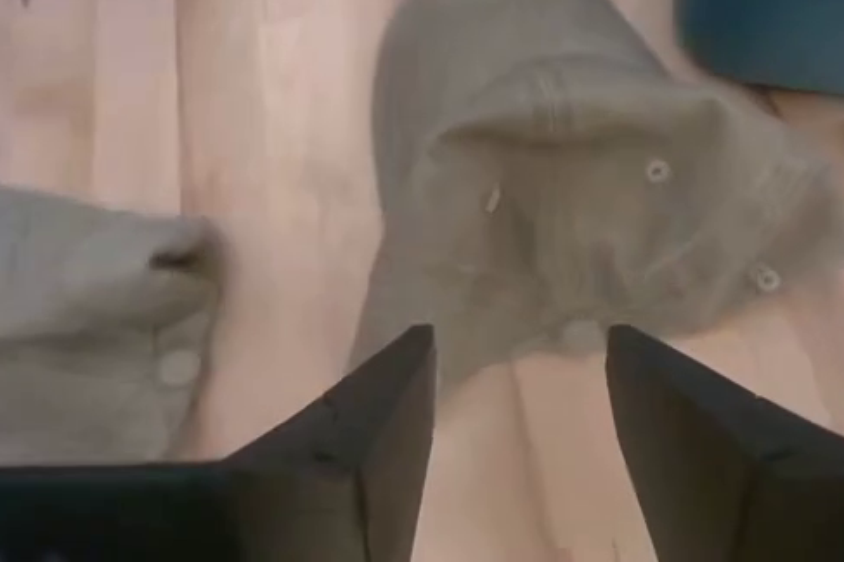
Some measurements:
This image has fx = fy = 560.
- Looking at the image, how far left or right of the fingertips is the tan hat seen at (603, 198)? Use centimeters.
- right: 3.5 cm
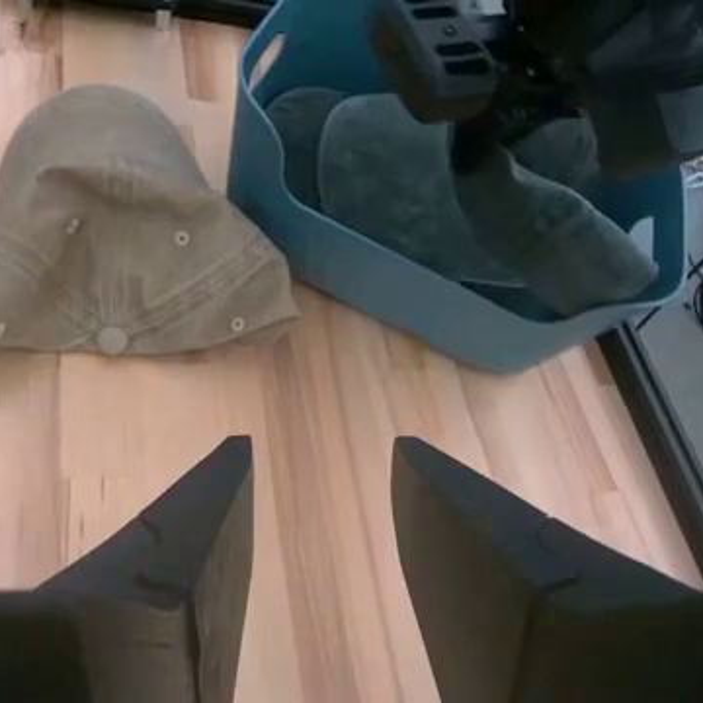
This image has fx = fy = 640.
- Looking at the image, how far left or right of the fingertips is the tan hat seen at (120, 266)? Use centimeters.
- left: 9.3 cm
